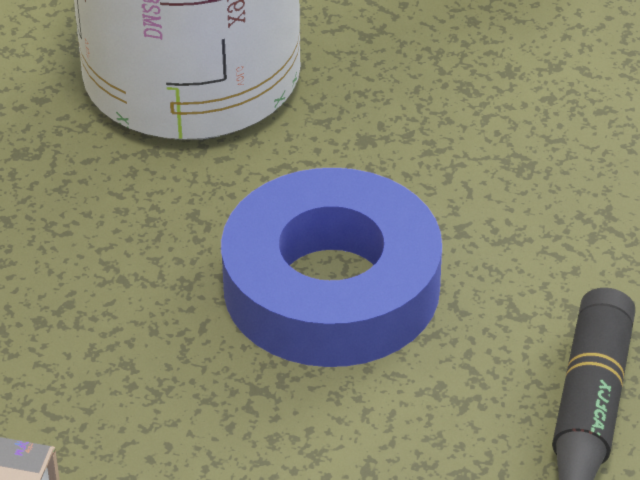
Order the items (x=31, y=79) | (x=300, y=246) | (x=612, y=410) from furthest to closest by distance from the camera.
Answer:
(x=31, y=79) → (x=300, y=246) → (x=612, y=410)

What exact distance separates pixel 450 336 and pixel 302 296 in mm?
48

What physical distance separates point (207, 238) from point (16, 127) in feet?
0.277

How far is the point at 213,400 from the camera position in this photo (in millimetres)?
645

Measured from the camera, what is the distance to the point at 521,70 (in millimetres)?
750

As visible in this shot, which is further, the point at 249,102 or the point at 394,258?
the point at 249,102

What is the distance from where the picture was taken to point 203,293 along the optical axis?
67.6 cm

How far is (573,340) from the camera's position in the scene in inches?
25.45

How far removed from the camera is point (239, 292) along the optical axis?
65.2 cm

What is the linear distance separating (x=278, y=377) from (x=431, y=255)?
0.194 feet

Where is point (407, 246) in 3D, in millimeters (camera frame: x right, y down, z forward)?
(26, 2, 663)

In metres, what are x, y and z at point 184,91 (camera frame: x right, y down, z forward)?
(-0.043, -0.048, 0.703)

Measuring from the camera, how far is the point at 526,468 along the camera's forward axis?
626mm

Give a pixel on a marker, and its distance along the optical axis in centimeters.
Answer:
(593, 383), 62.6 centimeters

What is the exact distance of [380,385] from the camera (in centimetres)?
64.8

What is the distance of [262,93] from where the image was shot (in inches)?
28.20

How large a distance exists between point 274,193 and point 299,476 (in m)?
0.099

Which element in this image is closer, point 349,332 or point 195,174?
point 349,332
